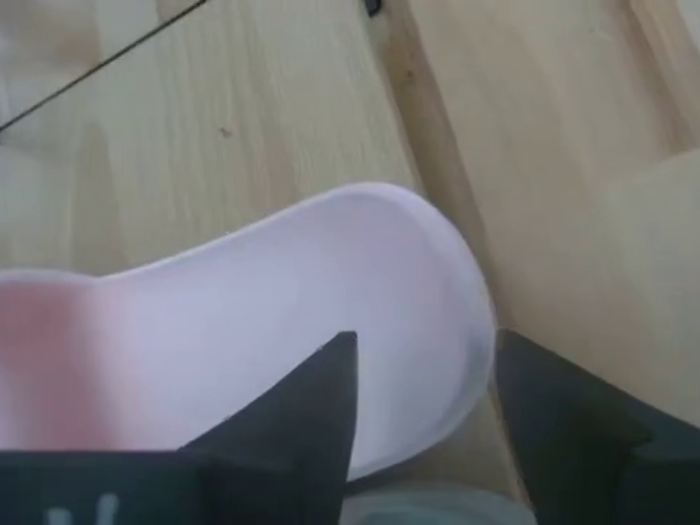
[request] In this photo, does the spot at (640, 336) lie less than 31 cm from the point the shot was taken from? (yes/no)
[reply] yes
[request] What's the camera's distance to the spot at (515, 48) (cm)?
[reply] The spot at (515, 48) sits 19.2 cm from the camera.
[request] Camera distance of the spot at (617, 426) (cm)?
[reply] The camera is separated from the spot at (617, 426) by 6.0 cm.
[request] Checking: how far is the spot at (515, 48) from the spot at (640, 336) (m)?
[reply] The distance separating the spot at (515, 48) and the spot at (640, 336) is roughly 0.125 m.
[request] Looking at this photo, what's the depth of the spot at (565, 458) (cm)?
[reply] The estimated depth of the spot at (565, 458) from the camera is 7.2 cm.
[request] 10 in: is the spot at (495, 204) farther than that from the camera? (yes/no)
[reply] no
